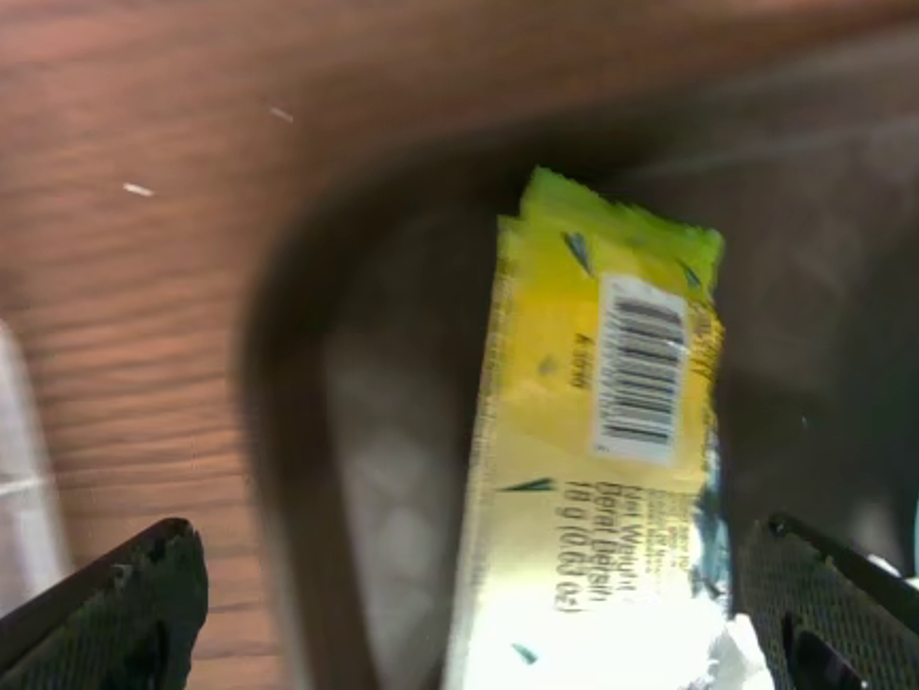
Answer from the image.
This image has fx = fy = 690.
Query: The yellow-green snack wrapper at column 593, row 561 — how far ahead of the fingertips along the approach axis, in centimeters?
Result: ~1.5 cm
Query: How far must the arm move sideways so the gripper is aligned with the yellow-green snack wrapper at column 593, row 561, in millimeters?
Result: right by 22 mm
